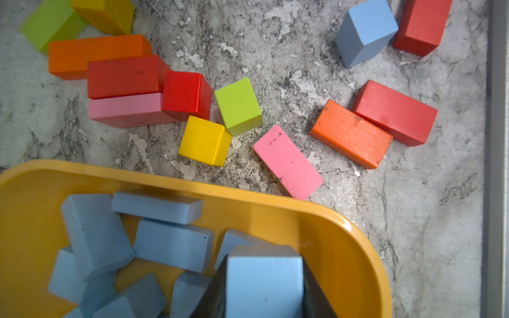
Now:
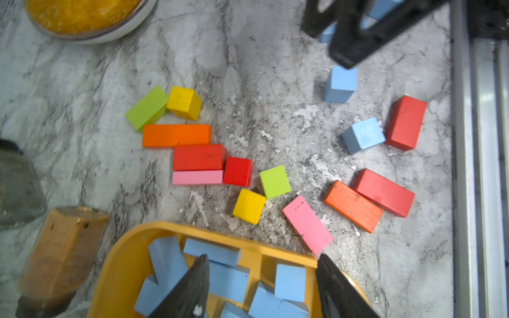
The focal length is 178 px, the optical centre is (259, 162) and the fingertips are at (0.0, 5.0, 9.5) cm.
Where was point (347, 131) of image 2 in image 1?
[342, 26]
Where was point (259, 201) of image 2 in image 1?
[215, 131]
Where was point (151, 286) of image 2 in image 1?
[66, 258]
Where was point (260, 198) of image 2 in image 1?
[217, 127]
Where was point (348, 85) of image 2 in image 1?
out of view
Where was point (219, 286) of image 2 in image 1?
[164, 252]
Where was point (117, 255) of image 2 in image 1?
out of view
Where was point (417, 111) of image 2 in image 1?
out of view
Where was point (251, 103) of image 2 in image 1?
[204, 5]
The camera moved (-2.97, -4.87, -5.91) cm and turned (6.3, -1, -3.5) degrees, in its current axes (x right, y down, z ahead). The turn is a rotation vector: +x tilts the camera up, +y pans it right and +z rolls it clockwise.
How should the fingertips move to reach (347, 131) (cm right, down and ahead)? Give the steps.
In image 1: (342, 26)
Lens distortion: small
With the camera's turn undone = (342, 26) rotated by (-6.3, 1, 3.5) degrees = (347, 59)
Shift in y = 59 - 131 = -72 px
Pixels from centre = 59 - 162 = -103 px
Depth = (focal length * move down - pixels from centre * move ahead) / shift = (178 * (-4.87) - (-103) * (-5.91)) / (-72) = (-866.86 - 608.73) / (-72) = -1475.59 / (-72) = 20.5 cm
Right of the camera ≈ 10.1 cm
Down from the camera ≈ -3.3 cm
Offset = (right, down, depth) - fingertips = (10.1, -3.3, 20.5) - (0.0, 5.0, 9.5) = (10.1, -8.3, 11.0) cm
Between the fingers? no
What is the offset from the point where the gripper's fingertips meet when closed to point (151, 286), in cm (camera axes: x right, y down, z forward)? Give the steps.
In image 1: (66, 258)
Lens distortion: small
With the camera's turn undone = (66, 258) rotated by (-6.3, 1, 3.5) degrees = (54, 270)
Shift in x = 54 - 151 = -97 px
Pixels from centre = 54 - 259 = -205 px
Depth = (focal length * move right - pixels from centre * move ahead) / shift = (178 * (-2.97) - (-205) * (-5.91)) / (-97) = (-528.66 - 1211.55) / (-97) = -1740.21 / (-97) = 17.9 cm
Right of the camera ≈ -10.9 cm
Down from the camera ≈ 11.7 cm
Offset = (right, down, depth) - fingertips = (-10.9, 11.7, 17.9) - (0.0, 5.0, 9.5) = (-10.9, 6.7, 8.4) cm
Between the fingers? no
